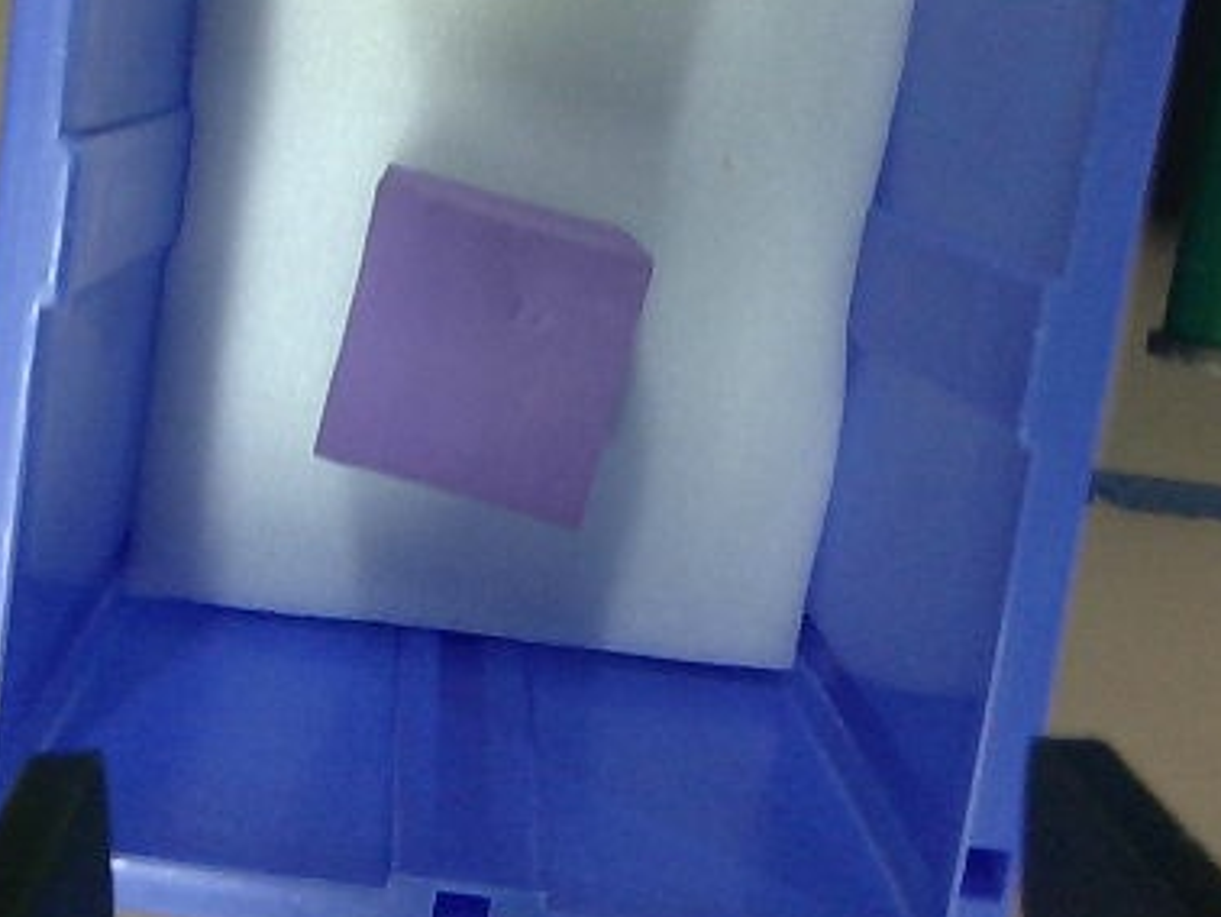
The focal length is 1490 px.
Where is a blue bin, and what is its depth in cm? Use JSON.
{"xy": [799, 837], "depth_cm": 31.6}
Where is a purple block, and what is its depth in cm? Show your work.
Pixel: (482, 363)
Opposite edges: (354, 309), (624, 385)
Apparent size = √((624 − 354)² + (385 − 309)²) = 280 px
Actual size ≈ 5.9 cm
Depth = focal length × actual size ÷ apparent size = 1490 × 5.9 ÷ 280 = 31.4 cm
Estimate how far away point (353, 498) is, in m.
0.375
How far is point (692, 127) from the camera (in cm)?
36.7
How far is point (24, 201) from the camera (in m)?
0.265
